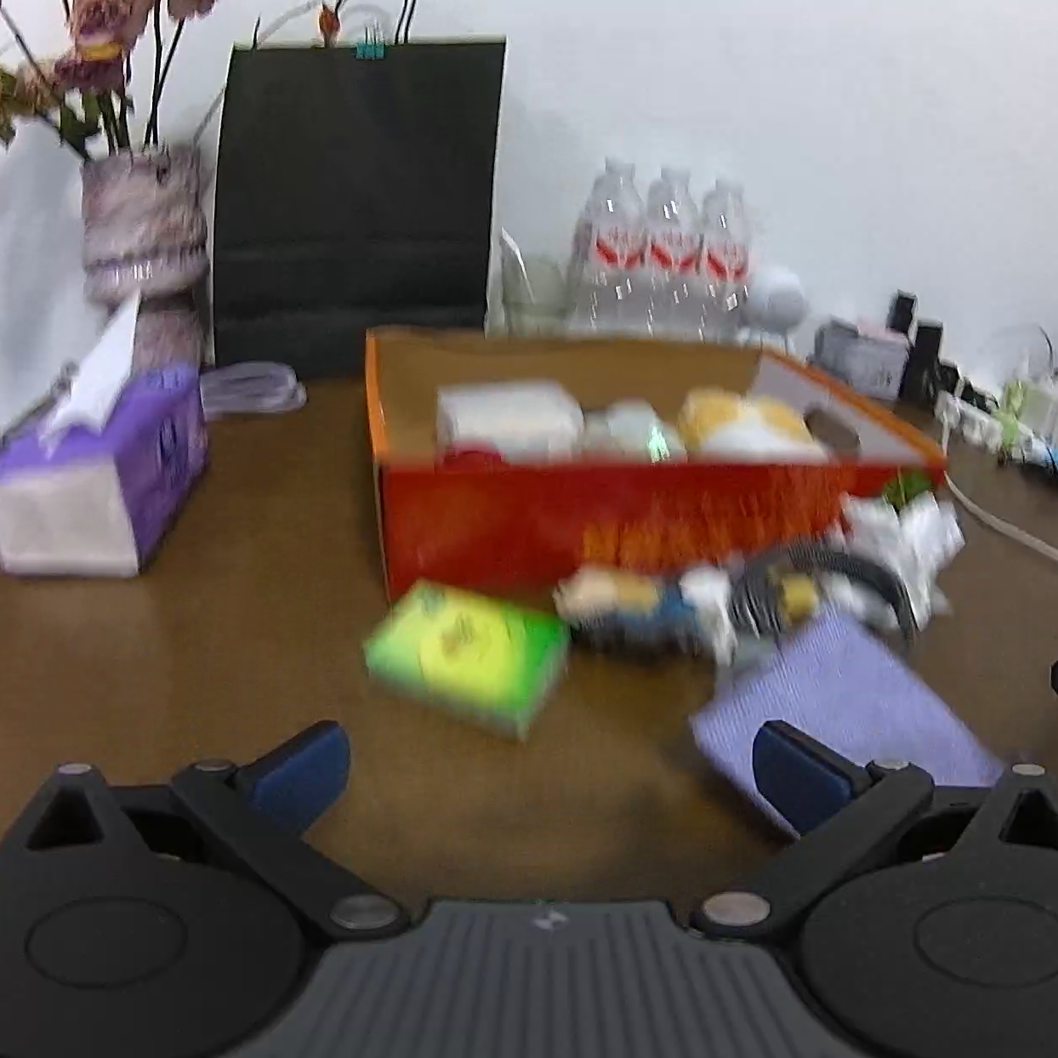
In relation to the purple cloth seen at <845, 707>, is the purple tissue pack seen at <100, 477> right or left in the image?
Answer: left
Where the open red cardboard box seen at <640, 518> is the reference, is the purple tissue pack seen at <100, 477> right or left of it in the photo?
Answer: left
Which side of the image would the purple cloth seen at <845, 707> move toward on its way to the small blue-yellow pack seen at <632, 607>, the left or the right?
Answer: left
I'm trying to figure out the layout here. Is the purple tissue pack seen at <100, 477> on the left or the right of the green packet in the photo?
Answer: left
Answer up or down. In the frame, which way is the purple tissue pack seen at <100, 477> from the purple cloth seen at <845, 707>?
Answer: up
Assuming the green packet stays put, should the purple tissue pack seen at <100, 477> be carried down or up in the picture to reach it?
Answer: down
